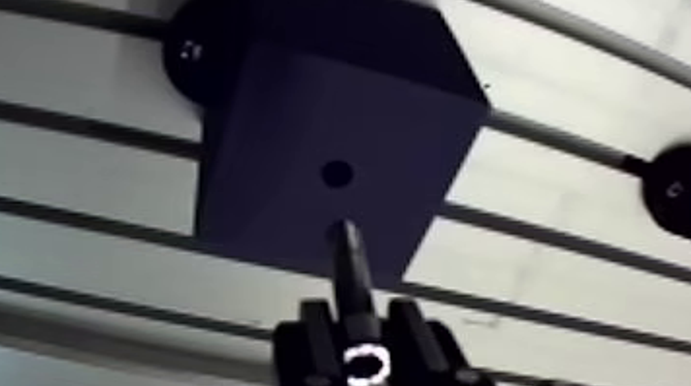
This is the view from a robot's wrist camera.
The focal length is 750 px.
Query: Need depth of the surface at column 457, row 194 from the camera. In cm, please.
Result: 32.9
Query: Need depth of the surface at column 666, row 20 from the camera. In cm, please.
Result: 28.4
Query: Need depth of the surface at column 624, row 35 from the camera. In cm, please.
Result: 28.6
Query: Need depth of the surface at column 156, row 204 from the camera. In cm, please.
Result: 31.6
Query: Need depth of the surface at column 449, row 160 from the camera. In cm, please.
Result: 23.1
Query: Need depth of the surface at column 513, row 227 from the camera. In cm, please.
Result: 34.9
